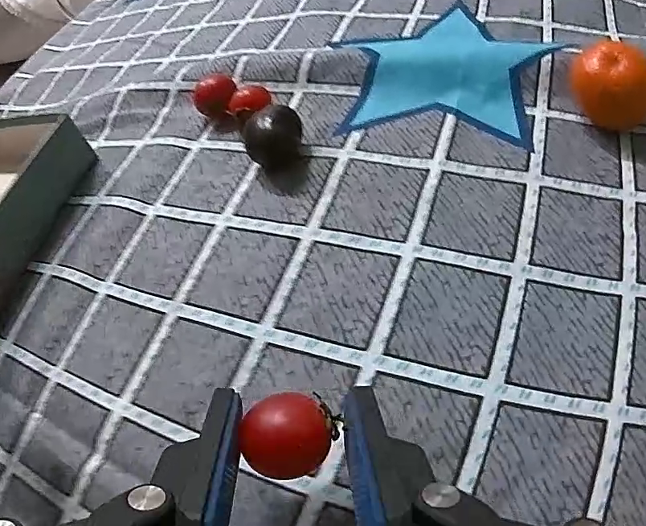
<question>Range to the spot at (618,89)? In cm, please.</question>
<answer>16.2</answer>
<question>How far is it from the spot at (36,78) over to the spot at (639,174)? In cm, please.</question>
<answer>43.4</answer>
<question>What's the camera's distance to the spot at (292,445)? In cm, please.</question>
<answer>10.5</answer>
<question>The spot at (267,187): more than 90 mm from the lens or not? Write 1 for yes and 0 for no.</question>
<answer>1</answer>
